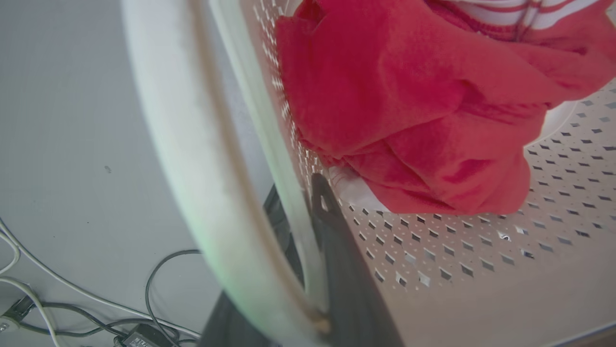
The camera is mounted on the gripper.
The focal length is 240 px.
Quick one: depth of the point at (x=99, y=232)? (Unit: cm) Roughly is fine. 40 cm, roughly.
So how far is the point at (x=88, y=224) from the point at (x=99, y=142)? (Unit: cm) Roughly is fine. The distance is about 15 cm.
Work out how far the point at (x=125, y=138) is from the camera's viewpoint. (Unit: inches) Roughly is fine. Approximately 14 in.
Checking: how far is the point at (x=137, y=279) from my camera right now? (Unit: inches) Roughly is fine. Roughly 17 in from the viewpoint.
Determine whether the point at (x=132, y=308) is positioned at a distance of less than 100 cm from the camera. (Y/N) Y
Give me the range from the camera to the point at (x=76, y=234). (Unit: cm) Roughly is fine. Somewhere near 39 cm.
